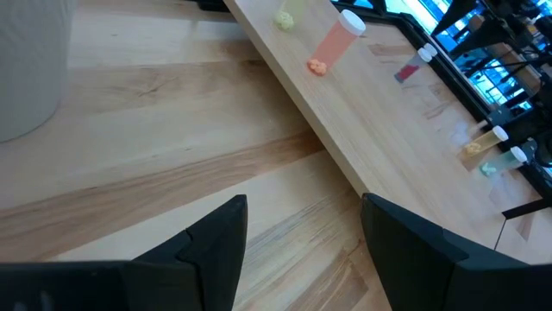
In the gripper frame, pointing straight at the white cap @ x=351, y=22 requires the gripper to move up.
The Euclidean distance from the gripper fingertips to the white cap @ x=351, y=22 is 8.1 inches.
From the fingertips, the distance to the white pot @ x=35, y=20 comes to 5.9 inches.
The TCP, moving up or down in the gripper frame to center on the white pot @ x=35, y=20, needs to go 2.8 inches up.
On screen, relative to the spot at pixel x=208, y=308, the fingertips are higher.
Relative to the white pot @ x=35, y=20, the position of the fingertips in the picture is lower.
